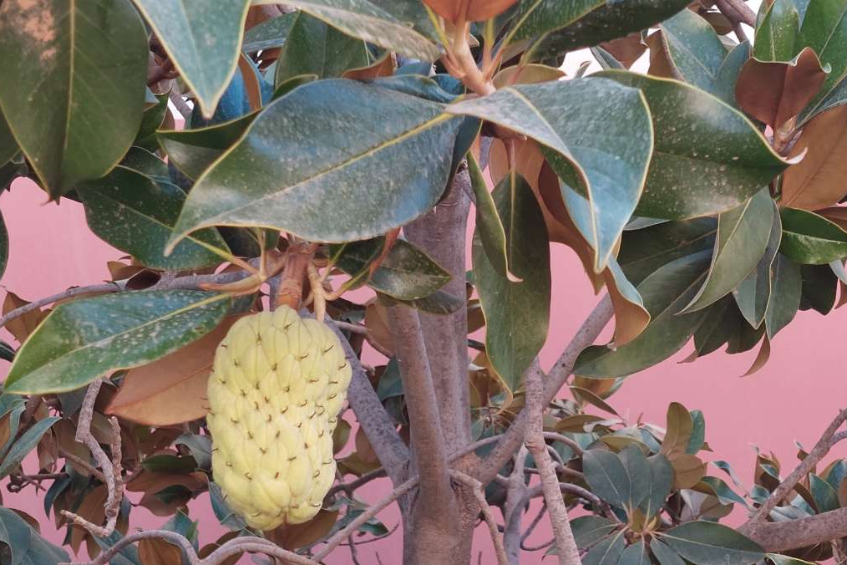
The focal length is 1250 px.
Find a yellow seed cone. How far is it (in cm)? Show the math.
Position in the image: (275, 416)
Edges: (270, 529), (282, 306)
Size in the image = √((282 - 270)² + (529 - 306)²) = 223 px
Physical size ≈ 11.1 cm
Distance = focal length · physical size / size in the image = 1250 · 11.1 / 223 = 62.2 cm
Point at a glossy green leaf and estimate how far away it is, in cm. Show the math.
Position in the image: (330, 165)
Edges: (187, 200), (455, 134)
Size in the image = √((455 - 187)² + (200 - 134)²) = 276 px
Physical size ≈ 11.8 cm
Distance = focal length · physical size / size in the image = 1250 · 11.8 / 276 = 53.4 cm
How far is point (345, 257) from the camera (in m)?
0.67
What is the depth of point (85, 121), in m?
0.53
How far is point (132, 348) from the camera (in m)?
0.58
